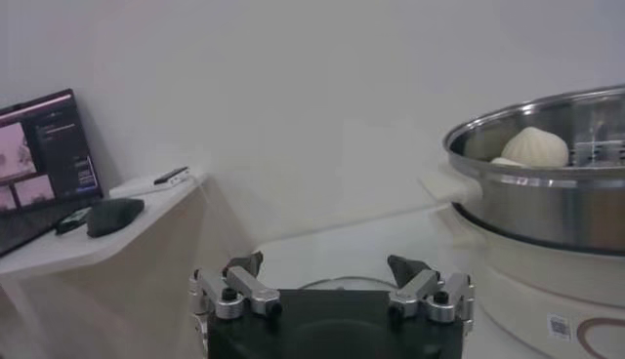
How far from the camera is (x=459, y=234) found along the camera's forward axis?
0.362 meters

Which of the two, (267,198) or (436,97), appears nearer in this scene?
(436,97)

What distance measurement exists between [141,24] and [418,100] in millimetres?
595

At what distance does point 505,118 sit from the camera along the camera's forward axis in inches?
17.61

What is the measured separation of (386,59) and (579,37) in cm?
34.3

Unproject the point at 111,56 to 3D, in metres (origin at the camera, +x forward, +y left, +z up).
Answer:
(0.688, 0.437, 0.270)

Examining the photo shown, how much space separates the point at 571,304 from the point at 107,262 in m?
0.971

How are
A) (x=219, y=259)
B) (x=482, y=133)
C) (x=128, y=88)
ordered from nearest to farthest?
(x=482, y=133), (x=128, y=88), (x=219, y=259)

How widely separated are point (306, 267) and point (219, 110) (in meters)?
0.382

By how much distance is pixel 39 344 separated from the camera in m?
0.966

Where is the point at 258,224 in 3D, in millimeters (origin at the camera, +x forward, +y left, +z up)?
(771, 134, -106)

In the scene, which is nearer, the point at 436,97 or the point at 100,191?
the point at 436,97

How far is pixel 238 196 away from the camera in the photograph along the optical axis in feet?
2.475

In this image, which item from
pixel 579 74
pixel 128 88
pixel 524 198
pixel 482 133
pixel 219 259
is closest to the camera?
pixel 524 198

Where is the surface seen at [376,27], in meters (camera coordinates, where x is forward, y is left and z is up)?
(0.619, -0.121, 0.296)

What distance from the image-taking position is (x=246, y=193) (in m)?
0.751

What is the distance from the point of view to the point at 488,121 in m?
0.448

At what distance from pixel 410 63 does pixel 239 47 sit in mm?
347

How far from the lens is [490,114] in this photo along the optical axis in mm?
452

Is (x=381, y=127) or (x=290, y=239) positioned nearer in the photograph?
(x=381, y=127)

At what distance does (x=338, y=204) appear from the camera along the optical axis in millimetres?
735

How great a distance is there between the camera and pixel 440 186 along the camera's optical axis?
0.345 m

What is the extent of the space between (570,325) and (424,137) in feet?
1.429
